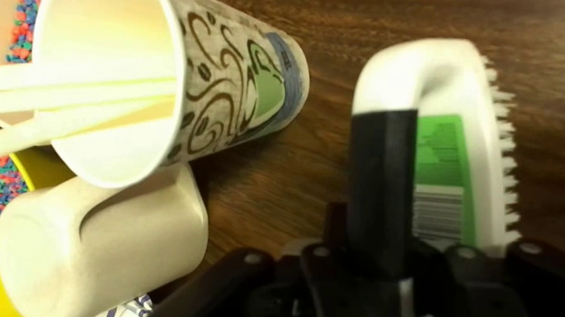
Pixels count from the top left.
In this image, the depth of the spot at (507, 39) is roughly 206 mm.
Looking through the camera, the spot at (200, 210) is about 303 mm away.
Of the pair the spot at (182, 102) and the spot at (78, 313), the one farther out is the spot at (78, 313).
The camera is separated from the spot at (388, 141) by 121 mm.
